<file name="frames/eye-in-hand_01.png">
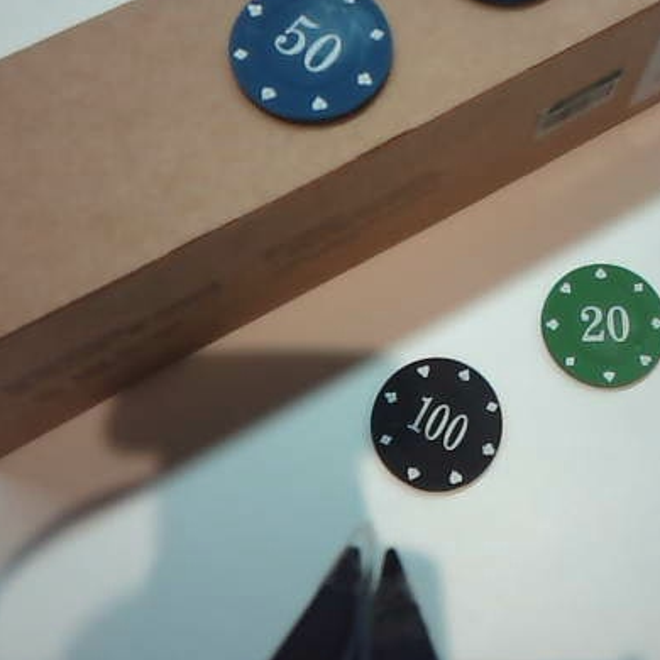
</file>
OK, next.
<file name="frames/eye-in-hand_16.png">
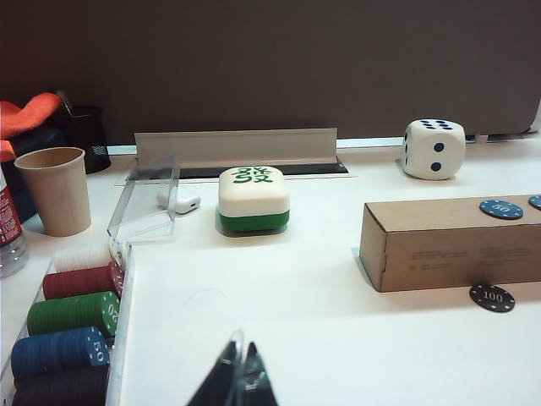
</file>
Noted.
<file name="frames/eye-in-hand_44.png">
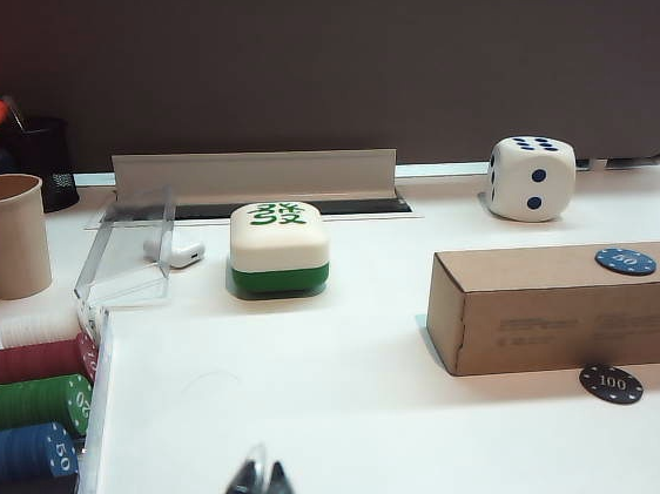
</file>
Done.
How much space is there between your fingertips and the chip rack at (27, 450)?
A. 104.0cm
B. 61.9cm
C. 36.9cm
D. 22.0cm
D
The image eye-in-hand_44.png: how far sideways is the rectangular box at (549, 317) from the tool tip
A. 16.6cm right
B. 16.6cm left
A
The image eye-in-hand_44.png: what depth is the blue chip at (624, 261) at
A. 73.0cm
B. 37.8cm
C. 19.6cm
B
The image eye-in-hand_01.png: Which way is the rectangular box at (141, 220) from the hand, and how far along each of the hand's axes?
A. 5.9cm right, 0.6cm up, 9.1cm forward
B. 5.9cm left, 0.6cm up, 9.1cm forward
B
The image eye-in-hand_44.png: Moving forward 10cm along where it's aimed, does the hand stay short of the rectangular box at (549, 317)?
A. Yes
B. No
A
